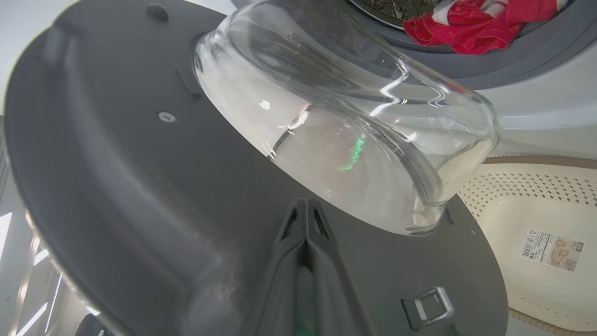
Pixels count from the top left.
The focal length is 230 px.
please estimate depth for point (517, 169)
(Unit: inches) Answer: 14.6
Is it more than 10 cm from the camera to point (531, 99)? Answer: Yes.
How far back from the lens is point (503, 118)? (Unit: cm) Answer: 31.1
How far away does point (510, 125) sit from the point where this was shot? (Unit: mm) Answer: 305
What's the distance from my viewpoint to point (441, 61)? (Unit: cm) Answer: 32.0
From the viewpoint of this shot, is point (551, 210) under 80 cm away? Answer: Yes.
